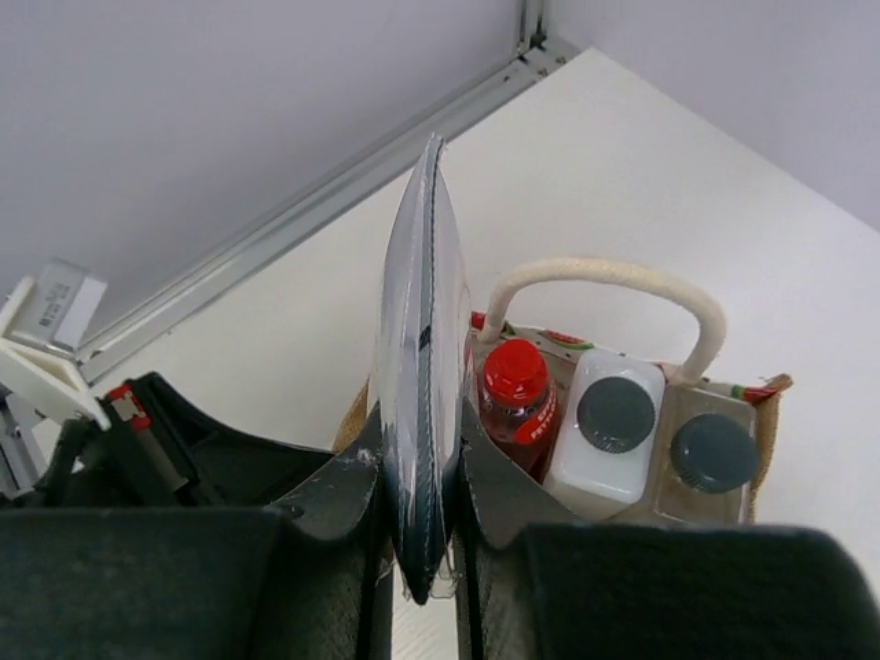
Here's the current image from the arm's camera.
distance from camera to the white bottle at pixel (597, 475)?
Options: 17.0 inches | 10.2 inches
10.2 inches
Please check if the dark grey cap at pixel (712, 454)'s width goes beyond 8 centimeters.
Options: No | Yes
No
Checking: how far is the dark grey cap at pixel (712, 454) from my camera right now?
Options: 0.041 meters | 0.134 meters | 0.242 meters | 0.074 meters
0.242 meters
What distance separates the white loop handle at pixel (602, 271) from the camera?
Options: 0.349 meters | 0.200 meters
0.200 meters
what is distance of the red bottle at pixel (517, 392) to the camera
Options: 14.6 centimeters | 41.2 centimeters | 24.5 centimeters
24.5 centimeters
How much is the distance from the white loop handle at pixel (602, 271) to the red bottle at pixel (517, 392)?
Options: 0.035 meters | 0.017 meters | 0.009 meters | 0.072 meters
0.072 meters
